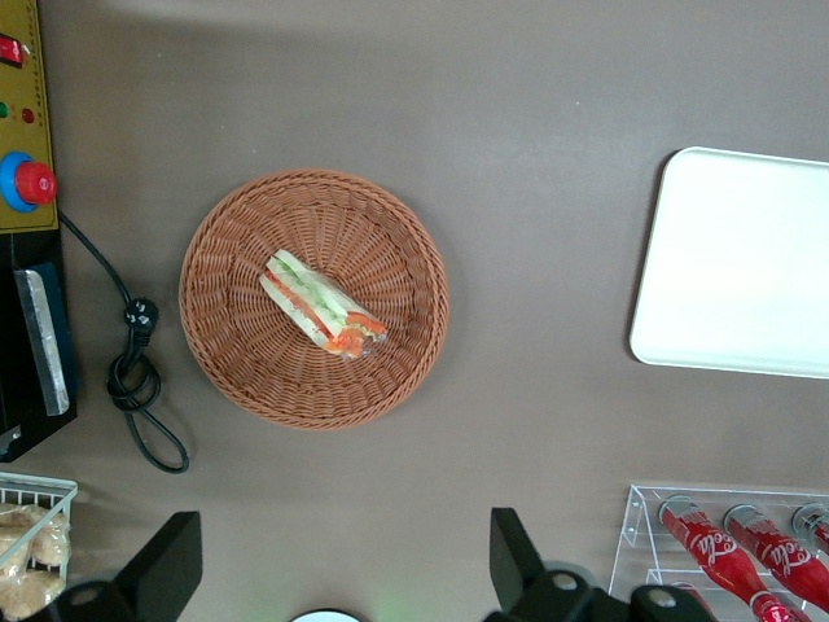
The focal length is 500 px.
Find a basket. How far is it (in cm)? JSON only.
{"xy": [341, 223], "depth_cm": 57.8}
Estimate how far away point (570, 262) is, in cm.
60.8
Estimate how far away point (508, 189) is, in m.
0.589
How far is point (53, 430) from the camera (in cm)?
56.7
